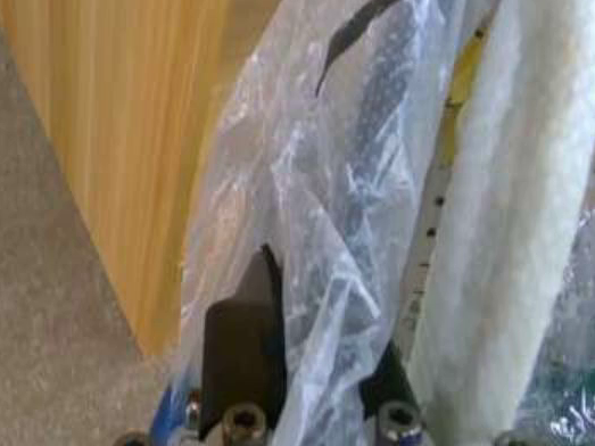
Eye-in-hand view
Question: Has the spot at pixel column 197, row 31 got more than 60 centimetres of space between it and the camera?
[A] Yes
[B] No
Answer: [B]

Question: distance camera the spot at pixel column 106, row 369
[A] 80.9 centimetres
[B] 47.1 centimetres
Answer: [B]

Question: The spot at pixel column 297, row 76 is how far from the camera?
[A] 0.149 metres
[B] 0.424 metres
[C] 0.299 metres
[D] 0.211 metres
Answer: [A]

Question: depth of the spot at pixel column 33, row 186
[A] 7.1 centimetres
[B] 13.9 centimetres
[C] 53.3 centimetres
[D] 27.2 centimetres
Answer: [C]

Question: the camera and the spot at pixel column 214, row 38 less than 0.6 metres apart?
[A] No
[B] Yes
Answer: [B]

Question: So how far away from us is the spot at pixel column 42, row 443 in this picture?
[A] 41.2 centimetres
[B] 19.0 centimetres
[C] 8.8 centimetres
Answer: [A]

